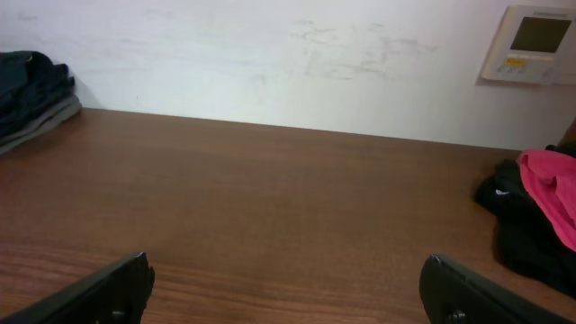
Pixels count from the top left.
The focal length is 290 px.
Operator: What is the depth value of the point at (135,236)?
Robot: 0.326 metres
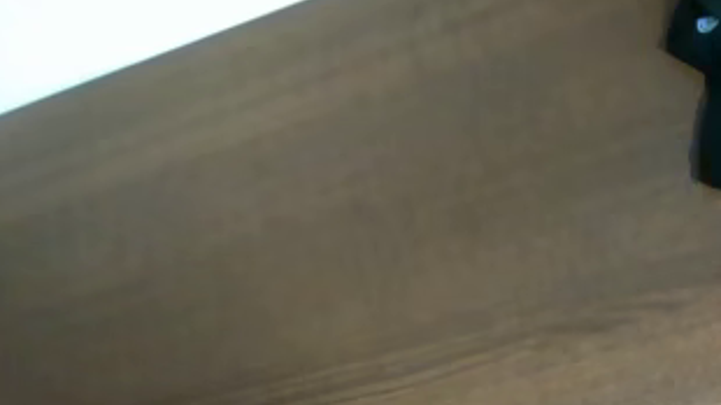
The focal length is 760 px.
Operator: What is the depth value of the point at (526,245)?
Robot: 0.580 metres
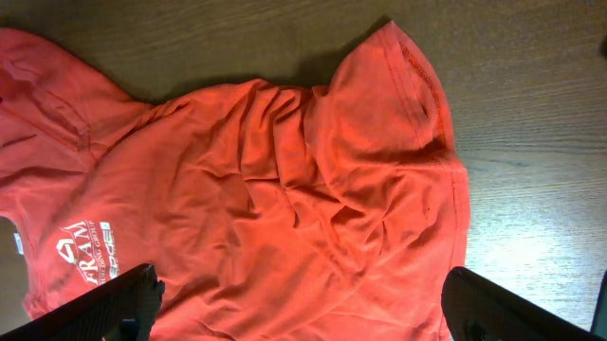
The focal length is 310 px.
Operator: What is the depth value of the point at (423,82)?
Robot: 0.273 metres
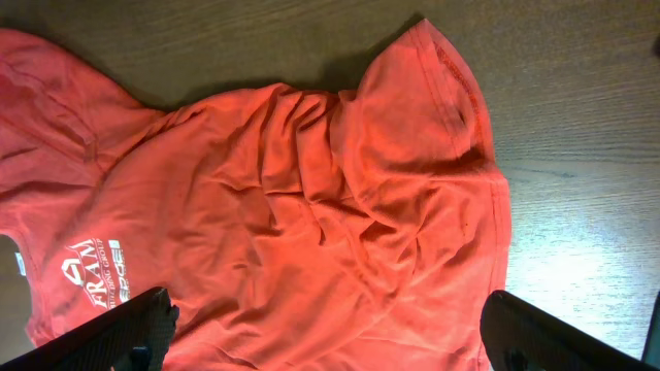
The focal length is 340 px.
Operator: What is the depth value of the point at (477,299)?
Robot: 0.325 metres
